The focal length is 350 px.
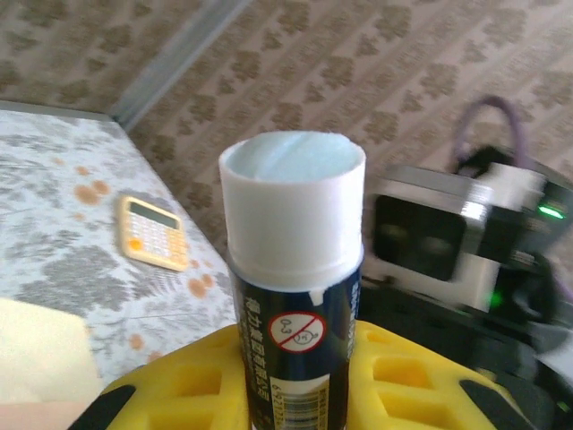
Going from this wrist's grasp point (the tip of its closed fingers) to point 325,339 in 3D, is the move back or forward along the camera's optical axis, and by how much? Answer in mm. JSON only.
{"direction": "back", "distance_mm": 27}

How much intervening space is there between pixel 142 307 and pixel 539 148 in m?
0.739

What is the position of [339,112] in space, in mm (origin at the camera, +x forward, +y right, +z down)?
(713, 103, -211)

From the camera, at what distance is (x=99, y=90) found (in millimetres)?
708

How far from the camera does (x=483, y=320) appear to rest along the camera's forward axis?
16.1 centimetres

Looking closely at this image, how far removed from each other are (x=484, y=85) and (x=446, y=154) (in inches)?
5.53

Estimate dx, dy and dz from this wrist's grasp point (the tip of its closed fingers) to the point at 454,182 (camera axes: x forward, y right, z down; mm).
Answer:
(41, 62, -47)

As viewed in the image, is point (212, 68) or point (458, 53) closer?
point (458, 53)

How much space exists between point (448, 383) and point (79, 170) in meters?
0.647

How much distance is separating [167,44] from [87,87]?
18.5 centimetres

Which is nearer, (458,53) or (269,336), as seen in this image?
(269,336)

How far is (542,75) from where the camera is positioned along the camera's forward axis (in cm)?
62.2

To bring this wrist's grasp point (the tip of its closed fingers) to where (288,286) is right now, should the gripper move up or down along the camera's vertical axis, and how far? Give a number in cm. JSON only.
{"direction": "up", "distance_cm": 2.2}

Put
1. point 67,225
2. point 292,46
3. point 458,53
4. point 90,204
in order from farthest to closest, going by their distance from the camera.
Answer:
point 292,46 > point 458,53 > point 90,204 > point 67,225

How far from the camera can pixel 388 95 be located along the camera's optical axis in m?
0.687

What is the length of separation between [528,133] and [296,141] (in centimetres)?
74.1

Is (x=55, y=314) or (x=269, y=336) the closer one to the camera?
(x=269, y=336)

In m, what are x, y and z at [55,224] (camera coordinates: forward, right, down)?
(0.476, -0.322, 0.012)

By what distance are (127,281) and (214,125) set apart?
0.406 metres

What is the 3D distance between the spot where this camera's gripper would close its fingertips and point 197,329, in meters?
0.517

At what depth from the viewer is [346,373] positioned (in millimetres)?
77

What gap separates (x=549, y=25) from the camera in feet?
1.990

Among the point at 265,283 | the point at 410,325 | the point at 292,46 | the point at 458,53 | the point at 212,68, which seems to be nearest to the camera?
the point at 265,283

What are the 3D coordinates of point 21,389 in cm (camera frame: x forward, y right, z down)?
(32.9, -25.5, 16.5)

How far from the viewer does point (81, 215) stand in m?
0.522

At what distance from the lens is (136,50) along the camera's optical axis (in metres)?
0.685

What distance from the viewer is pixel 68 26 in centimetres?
53.9
